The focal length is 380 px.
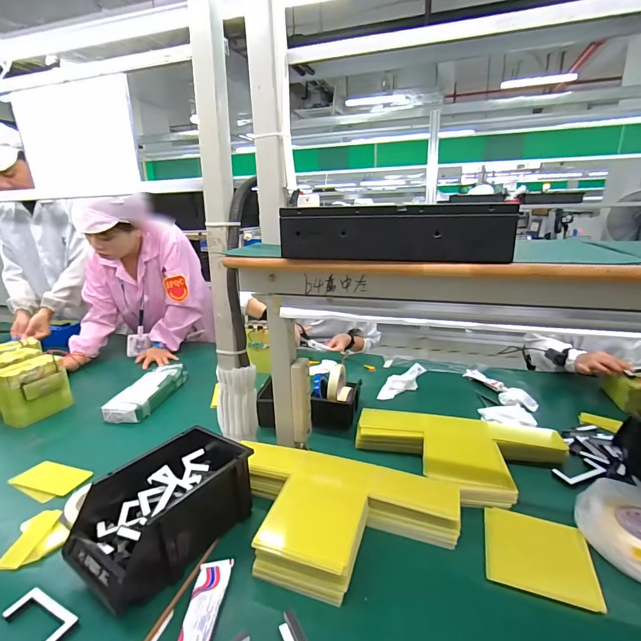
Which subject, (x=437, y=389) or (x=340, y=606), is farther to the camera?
(x=437, y=389)

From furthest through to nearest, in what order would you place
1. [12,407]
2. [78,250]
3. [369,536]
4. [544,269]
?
[78,250] > [12,407] > [369,536] > [544,269]

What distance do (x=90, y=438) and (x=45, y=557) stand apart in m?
0.490

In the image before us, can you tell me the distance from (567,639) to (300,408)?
0.499 metres

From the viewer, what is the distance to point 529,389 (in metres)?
1.202

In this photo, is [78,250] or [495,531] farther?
[78,250]

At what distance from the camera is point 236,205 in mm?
700

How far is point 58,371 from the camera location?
1038 millimetres

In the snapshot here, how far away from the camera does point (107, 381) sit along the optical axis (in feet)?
4.109

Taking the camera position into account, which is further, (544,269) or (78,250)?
(78,250)

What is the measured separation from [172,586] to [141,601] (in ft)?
0.136

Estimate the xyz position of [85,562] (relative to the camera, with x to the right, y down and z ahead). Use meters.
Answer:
(-0.323, 0.333, 0.523)

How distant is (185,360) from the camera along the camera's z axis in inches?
48.55

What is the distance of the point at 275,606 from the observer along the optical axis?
0.501 meters

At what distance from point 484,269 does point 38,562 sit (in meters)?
0.776

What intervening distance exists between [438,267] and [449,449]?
43.7cm

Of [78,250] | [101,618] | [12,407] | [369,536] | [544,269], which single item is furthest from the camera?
[78,250]

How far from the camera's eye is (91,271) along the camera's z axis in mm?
1373

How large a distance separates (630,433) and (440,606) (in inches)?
19.40

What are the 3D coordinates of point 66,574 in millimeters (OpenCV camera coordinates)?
(-373, 373, 558)

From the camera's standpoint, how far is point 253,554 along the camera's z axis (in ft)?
1.865

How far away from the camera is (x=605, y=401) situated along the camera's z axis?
1.029 meters

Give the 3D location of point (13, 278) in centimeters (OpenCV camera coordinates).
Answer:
(-128.5, -17.6, 159.7)
